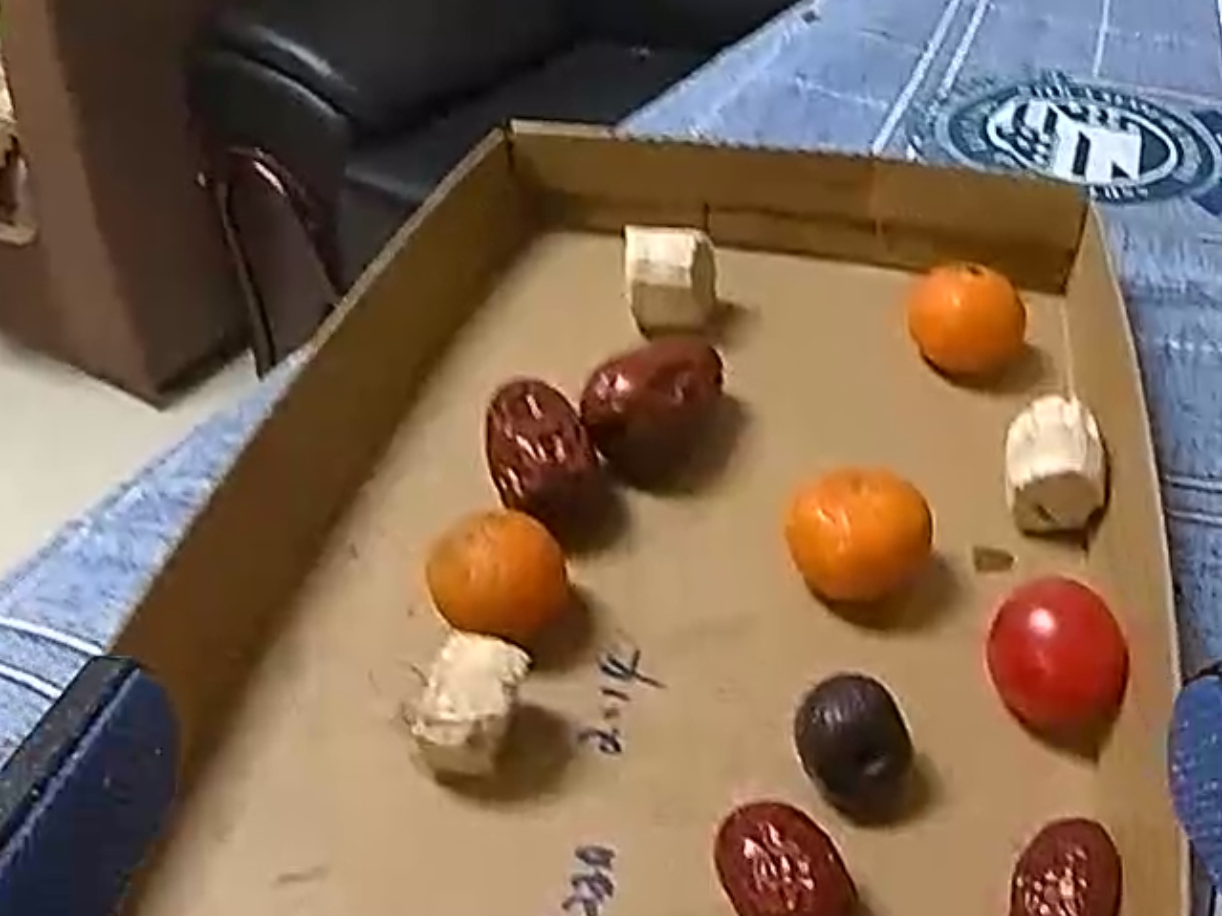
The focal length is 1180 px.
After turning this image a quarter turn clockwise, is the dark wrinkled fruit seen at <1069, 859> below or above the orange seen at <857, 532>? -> below
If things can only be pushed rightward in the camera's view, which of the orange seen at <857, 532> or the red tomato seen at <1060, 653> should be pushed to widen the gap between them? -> the red tomato
